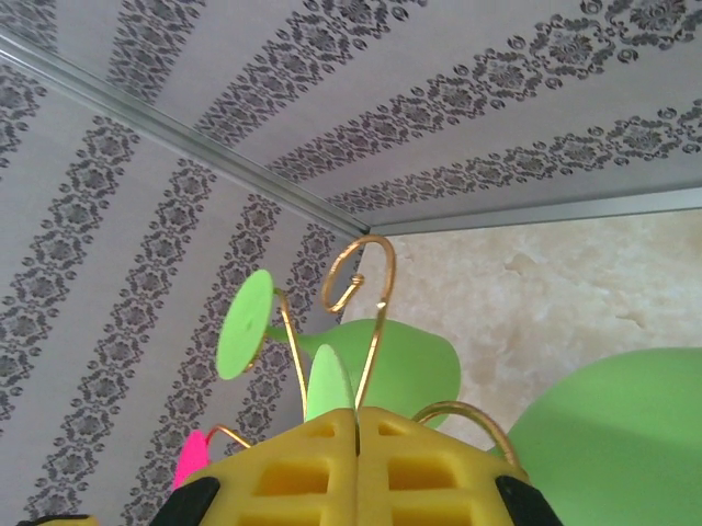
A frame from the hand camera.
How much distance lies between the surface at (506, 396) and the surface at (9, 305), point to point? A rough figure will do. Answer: Looks like 68 cm.
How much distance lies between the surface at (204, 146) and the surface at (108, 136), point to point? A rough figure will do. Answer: Close to 15 cm.
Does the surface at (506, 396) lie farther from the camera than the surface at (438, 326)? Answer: no
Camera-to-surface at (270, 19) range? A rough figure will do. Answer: The camera is 41 cm from the surface at (270, 19).
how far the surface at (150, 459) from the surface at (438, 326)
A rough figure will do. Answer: Roughly 53 cm.
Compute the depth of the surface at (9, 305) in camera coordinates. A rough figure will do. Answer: About 61 cm.
